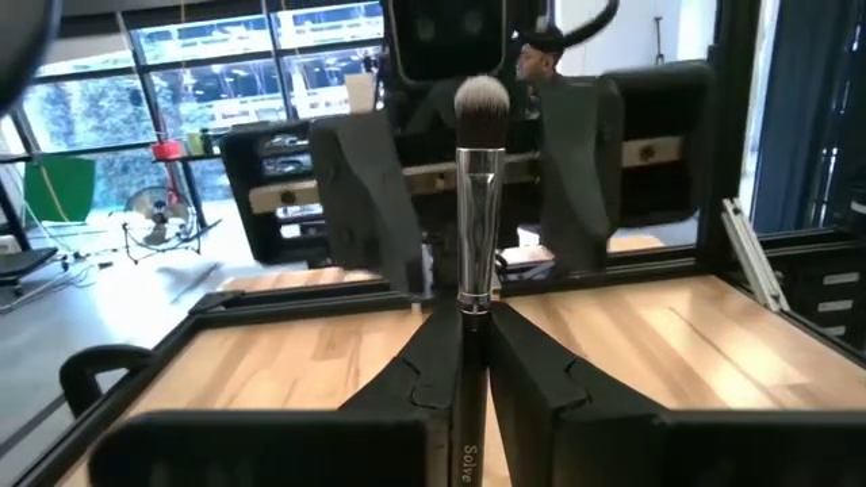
Ignoring the half of the frame that the dark handle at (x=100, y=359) is missing from, which half remains to look at, left or right?
left
If a robot asked for the leftmost of the silver ferrule and the dark handle picked the silver ferrule, did it make a mistake?
yes
For the dark handle and the silver ferrule to be equally far from the camera by moving only the dark handle, should the dark handle go toward the camera or away from the camera?
toward the camera
If the camera moved only as far as the dark handle is away, would it still fall short of the silver ferrule?
no
